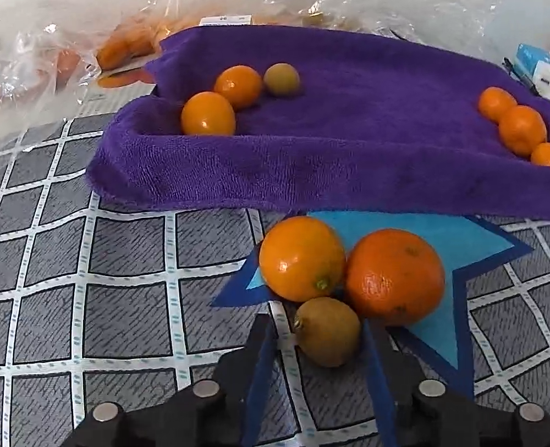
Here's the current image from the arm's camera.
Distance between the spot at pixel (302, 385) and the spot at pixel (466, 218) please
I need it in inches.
about 5.2 inches
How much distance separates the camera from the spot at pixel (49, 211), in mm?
about 161 millimetres
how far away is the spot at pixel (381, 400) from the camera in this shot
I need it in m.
about 0.076 metres
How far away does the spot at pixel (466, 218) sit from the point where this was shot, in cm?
about 17.1 centimetres
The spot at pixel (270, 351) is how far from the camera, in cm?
about 10.0 centimetres
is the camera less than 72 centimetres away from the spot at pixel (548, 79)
yes
